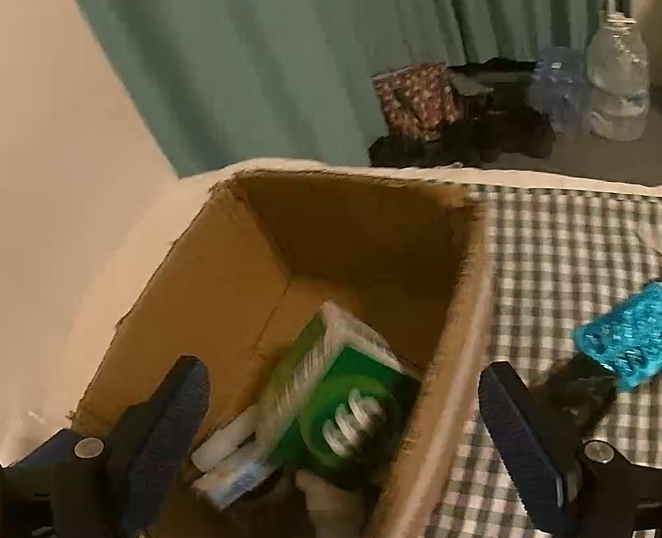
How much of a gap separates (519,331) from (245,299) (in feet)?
0.793

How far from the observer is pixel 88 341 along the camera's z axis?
469 millimetres

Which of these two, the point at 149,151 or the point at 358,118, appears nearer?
the point at 149,151

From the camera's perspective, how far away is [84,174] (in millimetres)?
480

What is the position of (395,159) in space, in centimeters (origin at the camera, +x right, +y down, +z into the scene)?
(21.4, -36.1, 134.6)

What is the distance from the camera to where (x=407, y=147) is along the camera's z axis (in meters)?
1.370

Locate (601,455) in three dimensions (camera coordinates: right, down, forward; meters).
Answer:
(0.057, 0.040, 0.069)

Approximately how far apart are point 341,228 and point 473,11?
1726mm

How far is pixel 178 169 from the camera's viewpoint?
75.6cm

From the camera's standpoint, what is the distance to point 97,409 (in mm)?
251

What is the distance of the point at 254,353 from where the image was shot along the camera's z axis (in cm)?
39.3

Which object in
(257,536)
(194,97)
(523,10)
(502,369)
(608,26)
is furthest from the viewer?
(523,10)

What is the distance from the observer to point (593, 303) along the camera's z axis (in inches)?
11.94

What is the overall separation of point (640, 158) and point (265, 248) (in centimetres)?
134.5

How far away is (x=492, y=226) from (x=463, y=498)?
25.0 cm

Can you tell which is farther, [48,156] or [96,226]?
[96,226]

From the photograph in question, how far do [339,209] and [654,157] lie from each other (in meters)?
1.357

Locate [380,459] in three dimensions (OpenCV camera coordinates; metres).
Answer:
(0.029, 0.118, 0.240)

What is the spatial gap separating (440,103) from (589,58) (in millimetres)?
581

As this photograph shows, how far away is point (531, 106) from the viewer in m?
1.295

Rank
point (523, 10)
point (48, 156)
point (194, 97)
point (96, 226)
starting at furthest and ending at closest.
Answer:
1. point (523, 10)
2. point (194, 97)
3. point (96, 226)
4. point (48, 156)

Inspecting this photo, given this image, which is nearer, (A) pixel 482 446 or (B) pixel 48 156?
(A) pixel 482 446

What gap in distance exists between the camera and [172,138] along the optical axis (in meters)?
0.727
